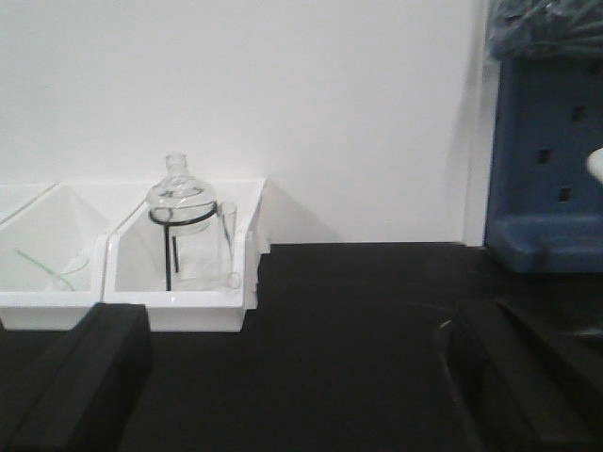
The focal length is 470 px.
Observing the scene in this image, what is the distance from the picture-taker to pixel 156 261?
61.6 cm

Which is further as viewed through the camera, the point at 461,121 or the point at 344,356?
the point at 461,121

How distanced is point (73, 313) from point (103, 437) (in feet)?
1.67

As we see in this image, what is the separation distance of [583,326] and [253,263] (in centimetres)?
37.8

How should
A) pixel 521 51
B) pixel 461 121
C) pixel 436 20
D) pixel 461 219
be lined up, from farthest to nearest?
pixel 461 219 > pixel 461 121 > pixel 436 20 > pixel 521 51

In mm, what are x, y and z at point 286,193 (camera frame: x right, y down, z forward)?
(-21, -24, 693)

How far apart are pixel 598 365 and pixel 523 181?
0.61 m

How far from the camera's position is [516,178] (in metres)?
0.63

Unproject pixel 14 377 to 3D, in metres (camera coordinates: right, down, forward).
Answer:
(-0.296, 0.174, 0.484)

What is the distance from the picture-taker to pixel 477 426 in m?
0.10

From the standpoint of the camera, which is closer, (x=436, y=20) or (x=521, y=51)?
(x=521, y=51)

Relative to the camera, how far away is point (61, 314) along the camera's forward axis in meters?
0.53

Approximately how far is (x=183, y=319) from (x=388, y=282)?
265mm

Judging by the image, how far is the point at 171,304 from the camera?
0.50m

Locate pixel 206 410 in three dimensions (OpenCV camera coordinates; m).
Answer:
(-0.088, 0.188, 0.437)

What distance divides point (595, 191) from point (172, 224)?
55.6 centimetres

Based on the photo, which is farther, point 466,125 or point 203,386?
point 466,125

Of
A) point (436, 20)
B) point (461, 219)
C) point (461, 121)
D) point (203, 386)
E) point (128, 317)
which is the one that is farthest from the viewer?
point (461, 219)

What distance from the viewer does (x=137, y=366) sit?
0.10m

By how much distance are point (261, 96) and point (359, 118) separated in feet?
0.45

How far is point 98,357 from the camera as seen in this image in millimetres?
86

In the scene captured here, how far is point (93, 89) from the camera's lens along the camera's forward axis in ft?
2.12

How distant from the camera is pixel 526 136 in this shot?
609 mm
